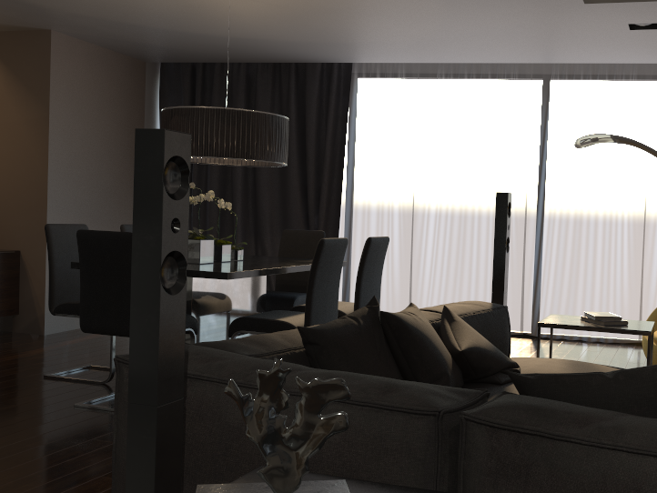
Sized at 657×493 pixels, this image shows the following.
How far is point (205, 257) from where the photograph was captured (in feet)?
16.8

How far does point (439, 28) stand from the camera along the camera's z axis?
5.85 meters

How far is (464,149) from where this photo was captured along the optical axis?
759cm

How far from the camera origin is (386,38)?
632 cm

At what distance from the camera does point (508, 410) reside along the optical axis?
173 cm

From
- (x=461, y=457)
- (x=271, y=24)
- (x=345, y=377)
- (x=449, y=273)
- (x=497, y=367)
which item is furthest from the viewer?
(x=449, y=273)

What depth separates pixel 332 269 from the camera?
4740mm

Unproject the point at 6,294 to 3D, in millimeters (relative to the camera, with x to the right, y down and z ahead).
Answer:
(-2592, 390, 7003)

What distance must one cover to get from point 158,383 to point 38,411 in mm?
3020

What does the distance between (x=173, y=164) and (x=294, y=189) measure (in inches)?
243

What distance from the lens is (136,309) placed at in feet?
5.80

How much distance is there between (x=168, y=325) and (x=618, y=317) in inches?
122

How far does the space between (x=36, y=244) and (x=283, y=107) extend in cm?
254

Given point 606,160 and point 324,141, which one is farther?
point 324,141

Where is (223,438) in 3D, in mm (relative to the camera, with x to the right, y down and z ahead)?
(-263, 490, 2100)

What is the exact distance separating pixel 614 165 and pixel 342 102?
266 cm

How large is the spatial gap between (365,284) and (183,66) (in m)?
4.00

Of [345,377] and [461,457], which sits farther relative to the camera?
[345,377]

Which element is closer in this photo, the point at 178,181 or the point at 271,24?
the point at 178,181

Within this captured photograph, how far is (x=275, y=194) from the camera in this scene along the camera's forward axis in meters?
8.07

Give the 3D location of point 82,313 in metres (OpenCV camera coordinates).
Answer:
(-1.31, 0.36, 4.57)

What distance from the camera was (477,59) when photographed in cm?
688

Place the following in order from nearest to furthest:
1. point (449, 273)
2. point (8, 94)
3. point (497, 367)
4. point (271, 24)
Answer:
1. point (497, 367)
2. point (271, 24)
3. point (8, 94)
4. point (449, 273)
